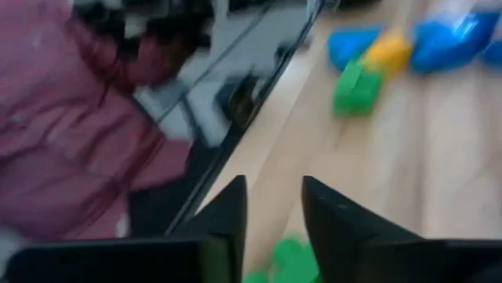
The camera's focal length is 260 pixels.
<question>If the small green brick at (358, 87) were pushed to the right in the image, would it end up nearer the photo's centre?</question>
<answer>No</answer>
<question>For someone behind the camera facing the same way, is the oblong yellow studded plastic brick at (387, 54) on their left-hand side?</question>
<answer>No</answer>
